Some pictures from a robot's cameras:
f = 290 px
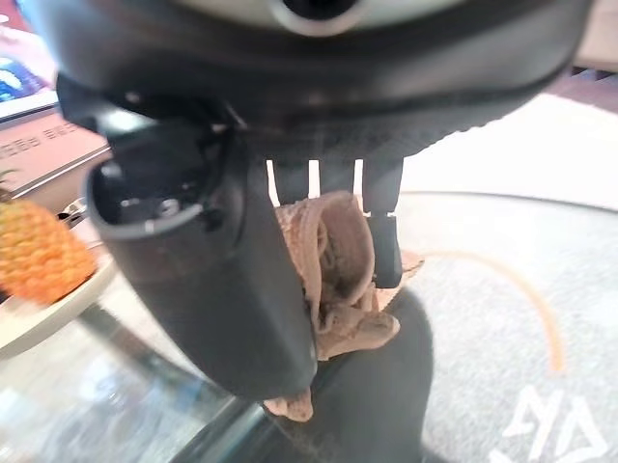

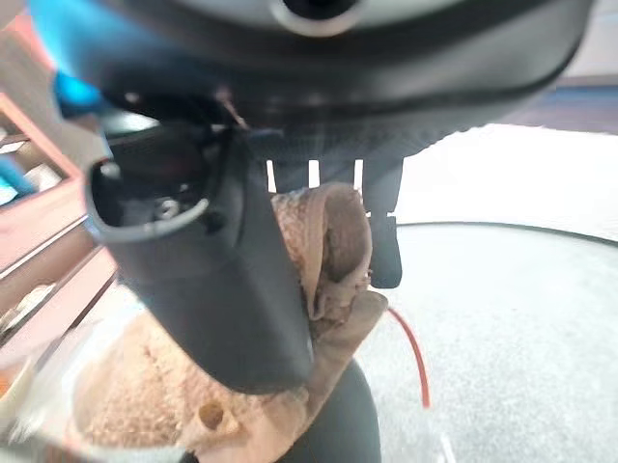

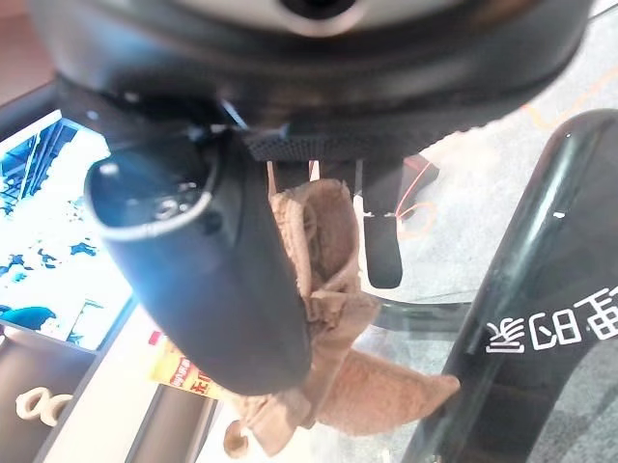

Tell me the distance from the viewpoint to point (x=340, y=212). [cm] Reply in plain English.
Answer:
In this image, the depth of point (x=340, y=212) is roughly 10 cm.
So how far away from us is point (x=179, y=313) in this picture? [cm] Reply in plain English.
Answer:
The camera is separated from point (x=179, y=313) by 6 cm.
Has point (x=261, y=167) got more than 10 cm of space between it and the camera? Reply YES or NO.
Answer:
NO
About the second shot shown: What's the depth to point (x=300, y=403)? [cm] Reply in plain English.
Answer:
From where the picture was taken, point (x=300, y=403) is about 10 cm away.
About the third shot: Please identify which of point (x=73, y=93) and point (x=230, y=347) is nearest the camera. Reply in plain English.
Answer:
Depth-wise, of point (x=73, y=93) and point (x=230, y=347), the nearer is point (x=73, y=93).
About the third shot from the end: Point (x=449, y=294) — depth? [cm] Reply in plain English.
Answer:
Along the camera's viewing axis, point (x=449, y=294) is 15 cm out.
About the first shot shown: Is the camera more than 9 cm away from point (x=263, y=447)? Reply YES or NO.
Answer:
YES
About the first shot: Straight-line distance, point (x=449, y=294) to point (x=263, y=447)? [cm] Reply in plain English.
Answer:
Going straight from point (x=449, y=294) to point (x=263, y=447) covers 11 cm.
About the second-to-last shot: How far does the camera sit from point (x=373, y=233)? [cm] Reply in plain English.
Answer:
Point (x=373, y=233) has a depth from the camera of 11 cm.
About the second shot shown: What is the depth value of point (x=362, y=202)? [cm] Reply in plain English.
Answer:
The photo places point (x=362, y=202) at a depth of 9 cm.
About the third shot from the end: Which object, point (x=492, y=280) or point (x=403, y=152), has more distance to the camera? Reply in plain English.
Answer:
Of the pair point (x=492, y=280) and point (x=403, y=152), the one farther out is point (x=492, y=280).
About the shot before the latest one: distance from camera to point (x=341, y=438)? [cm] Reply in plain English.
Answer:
The range from the camera to point (x=341, y=438) is 16 cm.
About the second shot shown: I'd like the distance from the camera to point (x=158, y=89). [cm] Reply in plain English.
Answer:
Point (x=158, y=89) appears at a camera distance of 5 cm.
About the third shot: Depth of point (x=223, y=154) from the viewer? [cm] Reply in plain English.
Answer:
The depth at point (x=223, y=154) is 6 cm.
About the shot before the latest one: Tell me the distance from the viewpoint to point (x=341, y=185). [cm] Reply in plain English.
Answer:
Point (x=341, y=185) sits 9 cm from the camera.
